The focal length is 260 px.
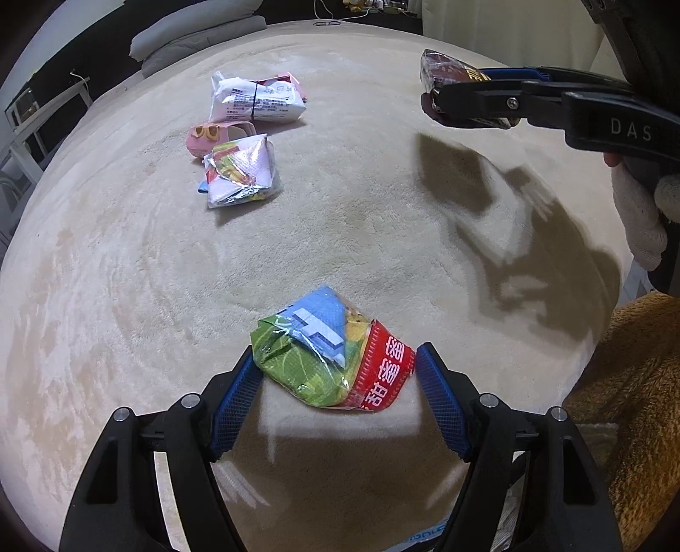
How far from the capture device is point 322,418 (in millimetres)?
107

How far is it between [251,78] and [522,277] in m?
0.386

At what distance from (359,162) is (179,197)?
13.4cm

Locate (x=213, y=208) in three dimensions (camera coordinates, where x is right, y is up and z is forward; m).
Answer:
(-0.083, 0.049, 0.153)

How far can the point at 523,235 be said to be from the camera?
0.149 metres

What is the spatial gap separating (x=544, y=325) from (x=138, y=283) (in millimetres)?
255

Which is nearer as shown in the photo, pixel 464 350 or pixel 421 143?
pixel 464 350

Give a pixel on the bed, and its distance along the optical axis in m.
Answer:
(127, 277), 0.134 m

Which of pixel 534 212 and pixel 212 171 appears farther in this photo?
pixel 534 212

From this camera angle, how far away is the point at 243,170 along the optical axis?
0.445ft

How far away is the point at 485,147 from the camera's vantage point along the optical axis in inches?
7.71

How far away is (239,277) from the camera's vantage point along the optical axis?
5.26 inches

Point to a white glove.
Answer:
[641,221]

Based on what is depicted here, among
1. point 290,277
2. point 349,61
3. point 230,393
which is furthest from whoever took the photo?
point 349,61

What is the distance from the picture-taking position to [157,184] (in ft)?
0.560

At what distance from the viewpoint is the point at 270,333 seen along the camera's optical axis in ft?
0.334

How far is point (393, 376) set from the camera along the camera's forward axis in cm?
10.6

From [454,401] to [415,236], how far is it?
9.7 cm

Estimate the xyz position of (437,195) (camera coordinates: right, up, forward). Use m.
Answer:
(0.062, 0.057, 0.157)
